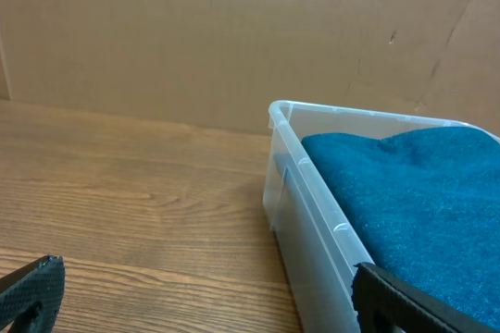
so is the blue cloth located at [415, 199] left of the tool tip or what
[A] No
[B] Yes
[A]
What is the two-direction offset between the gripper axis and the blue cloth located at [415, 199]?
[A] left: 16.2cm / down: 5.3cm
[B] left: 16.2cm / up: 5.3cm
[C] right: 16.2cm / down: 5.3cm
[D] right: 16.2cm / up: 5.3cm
[C]
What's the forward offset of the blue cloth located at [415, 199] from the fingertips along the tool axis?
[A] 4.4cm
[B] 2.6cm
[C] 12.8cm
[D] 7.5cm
[C]
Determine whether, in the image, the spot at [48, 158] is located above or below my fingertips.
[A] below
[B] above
[B]
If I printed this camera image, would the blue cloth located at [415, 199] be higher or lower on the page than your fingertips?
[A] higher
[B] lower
[A]
